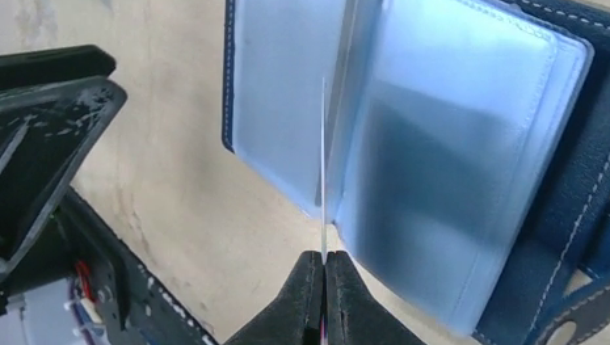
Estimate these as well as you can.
How far is the surface at <324, 197> from where the picture was taken (cm)? Don't use digits. Answer: twenty centimetres
Find the depth of the surface at <81, 83>. Answer in cm. Don't use digits. Answer: twenty-two centimetres
Please tell me the depth of the surface at <112, 323> as seen from the camera. Answer in cm. Don't use digits. Answer: forty-seven centimetres
Less than 38 centimetres between the lens and the surface at <343, 218>? Return a boolean. Answer: true
How far is the surface at <457, 130> from where the picture was taken (cm)? Don't use digits. Answer: fifteen centimetres
